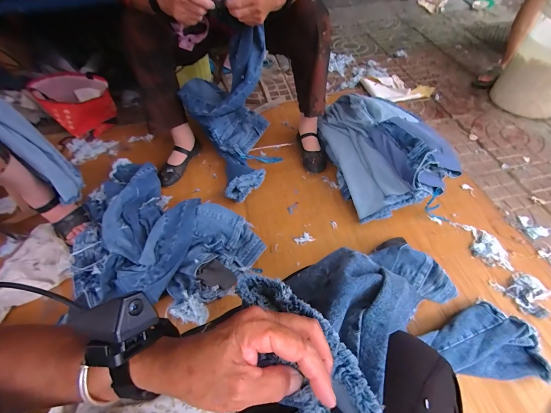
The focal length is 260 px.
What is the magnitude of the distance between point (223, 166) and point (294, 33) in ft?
1.688

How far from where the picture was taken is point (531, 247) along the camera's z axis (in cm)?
74.7

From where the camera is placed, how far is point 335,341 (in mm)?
210

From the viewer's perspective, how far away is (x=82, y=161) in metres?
1.185

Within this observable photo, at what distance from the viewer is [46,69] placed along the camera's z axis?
151.4 cm

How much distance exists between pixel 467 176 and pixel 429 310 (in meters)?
0.533

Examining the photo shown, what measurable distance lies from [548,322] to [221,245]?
2.677 feet

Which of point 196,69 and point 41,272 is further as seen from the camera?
point 196,69

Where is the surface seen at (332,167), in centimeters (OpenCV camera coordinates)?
(21.2, -14.5, 96.9)

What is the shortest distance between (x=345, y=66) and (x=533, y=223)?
1.218 metres

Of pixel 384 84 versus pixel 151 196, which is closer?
pixel 151 196

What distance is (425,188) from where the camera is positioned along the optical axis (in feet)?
2.398

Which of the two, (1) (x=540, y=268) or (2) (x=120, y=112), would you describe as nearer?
(1) (x=540, y=268)

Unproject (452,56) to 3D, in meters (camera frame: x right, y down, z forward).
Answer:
(1.088, -0.925, 1.607)

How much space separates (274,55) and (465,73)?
46.32 inches

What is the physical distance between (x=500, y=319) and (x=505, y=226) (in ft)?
1.112

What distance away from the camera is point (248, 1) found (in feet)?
1.888

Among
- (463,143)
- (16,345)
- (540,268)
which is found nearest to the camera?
(16,345)

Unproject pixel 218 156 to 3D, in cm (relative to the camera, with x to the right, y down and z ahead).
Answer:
(-23.1, -20.3, 106.4)

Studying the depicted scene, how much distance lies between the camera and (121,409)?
269mm

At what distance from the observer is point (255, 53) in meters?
0.710

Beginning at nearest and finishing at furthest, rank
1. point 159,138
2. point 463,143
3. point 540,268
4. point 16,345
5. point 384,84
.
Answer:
point 16,345 → point 540,268 → point 463,143 → point 159,138 → point 384,84

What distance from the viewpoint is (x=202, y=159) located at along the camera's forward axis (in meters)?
1.063
